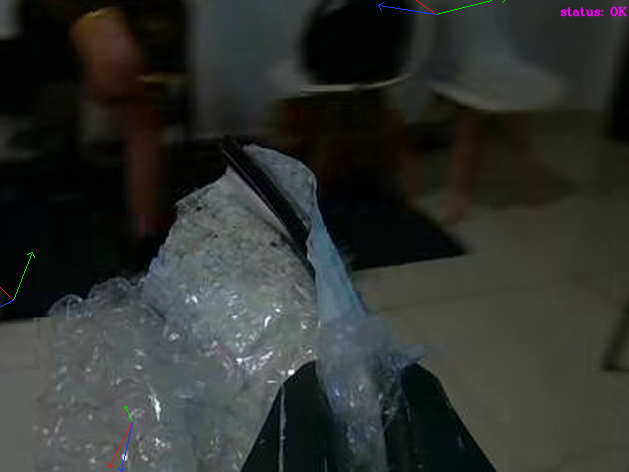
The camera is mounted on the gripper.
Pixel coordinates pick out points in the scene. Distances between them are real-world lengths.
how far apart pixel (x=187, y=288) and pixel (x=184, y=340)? approx. 1.2 cm
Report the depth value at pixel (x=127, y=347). approx. 14.6 cm
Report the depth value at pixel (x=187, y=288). approx. 14.5 cm
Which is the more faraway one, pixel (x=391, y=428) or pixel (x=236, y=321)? pixel (x=236, y=321)
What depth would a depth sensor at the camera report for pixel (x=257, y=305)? approx. 13.2 cm
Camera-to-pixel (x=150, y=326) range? approx. 14.7 cm
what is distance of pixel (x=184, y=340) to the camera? approx. 13.9 cm
